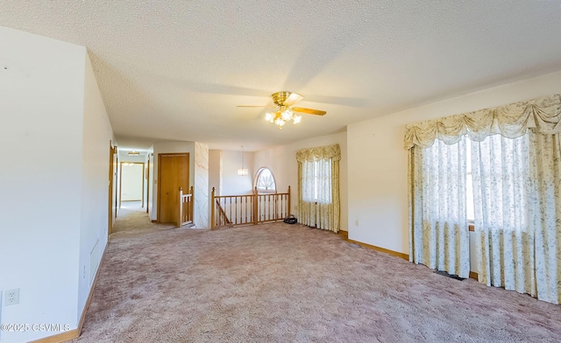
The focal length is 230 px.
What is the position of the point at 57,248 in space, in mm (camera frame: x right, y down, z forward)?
(-1749, 601, 1804)

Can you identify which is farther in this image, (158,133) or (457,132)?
(158,133)

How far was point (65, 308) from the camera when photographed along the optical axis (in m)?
1.82

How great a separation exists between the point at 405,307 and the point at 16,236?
131 inches

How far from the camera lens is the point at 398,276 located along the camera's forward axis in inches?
119

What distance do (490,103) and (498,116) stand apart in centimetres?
23

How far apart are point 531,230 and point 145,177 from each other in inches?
442

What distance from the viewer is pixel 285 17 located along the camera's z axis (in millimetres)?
1589

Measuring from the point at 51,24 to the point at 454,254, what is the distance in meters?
4.75

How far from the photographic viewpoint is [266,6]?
148 cm

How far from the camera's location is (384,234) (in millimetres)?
4004

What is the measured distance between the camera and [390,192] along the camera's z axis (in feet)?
12.9

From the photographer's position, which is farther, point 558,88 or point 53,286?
point 558,88

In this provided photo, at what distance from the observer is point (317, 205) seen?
5.93 metres

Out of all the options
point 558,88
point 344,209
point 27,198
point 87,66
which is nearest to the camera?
point 27,198

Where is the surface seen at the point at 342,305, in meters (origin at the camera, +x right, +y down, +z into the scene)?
(0.62, 1.35, 2.31)

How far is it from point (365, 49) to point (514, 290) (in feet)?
10.3

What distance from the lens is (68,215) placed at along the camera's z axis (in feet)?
6.08

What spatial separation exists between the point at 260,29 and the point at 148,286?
2.99 meters

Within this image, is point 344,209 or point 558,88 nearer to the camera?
point 558,88

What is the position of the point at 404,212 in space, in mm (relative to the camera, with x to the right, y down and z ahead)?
(2008, 660, 3725)

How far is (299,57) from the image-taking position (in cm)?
210

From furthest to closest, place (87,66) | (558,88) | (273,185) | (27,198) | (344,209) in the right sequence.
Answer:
1. (273,185)
2. (344,209)
3. (558,88)
4. (87,66)
5. (27,198)
